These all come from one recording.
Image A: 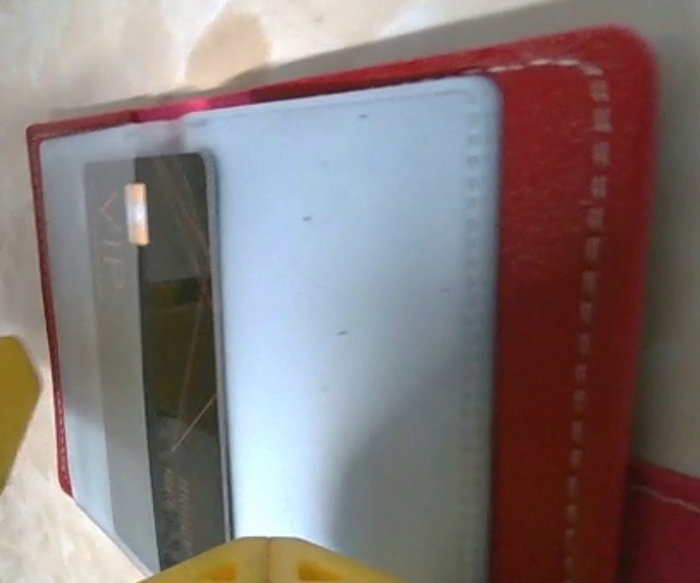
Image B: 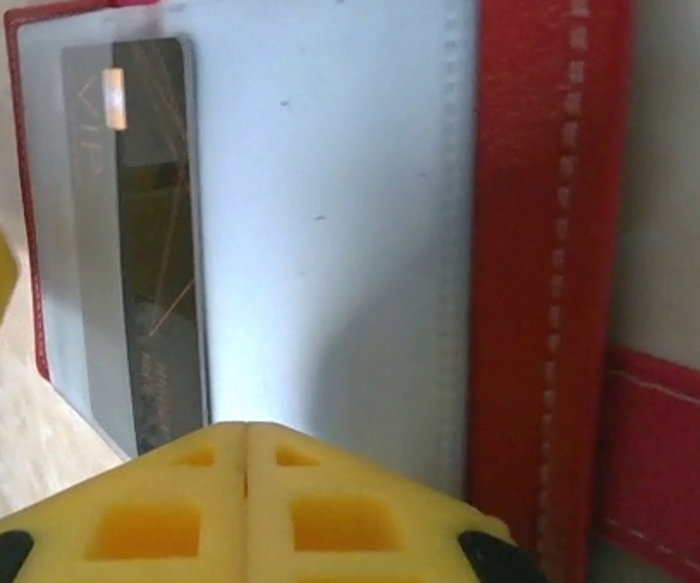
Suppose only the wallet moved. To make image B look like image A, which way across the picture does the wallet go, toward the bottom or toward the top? Toward the bottom.
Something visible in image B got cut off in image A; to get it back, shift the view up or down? Down.
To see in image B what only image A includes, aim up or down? Up.
